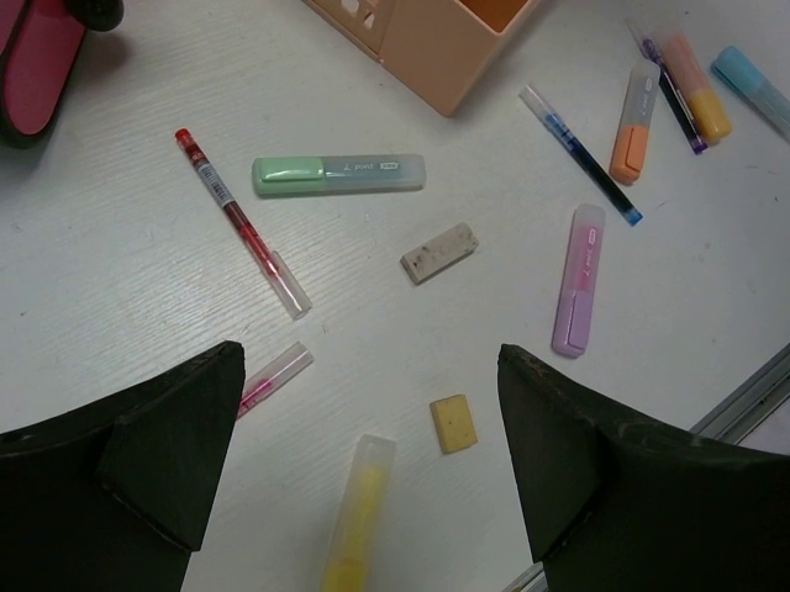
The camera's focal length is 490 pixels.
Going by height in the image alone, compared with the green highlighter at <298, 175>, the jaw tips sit lower.
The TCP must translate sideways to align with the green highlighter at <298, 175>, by 2.1 in to the left.
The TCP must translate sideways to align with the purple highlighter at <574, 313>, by 5.5 in to the right.
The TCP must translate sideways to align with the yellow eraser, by 1.8 in to the right.
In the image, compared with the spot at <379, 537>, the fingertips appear higher.
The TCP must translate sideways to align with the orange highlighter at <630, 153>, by 7.9 in to the right.
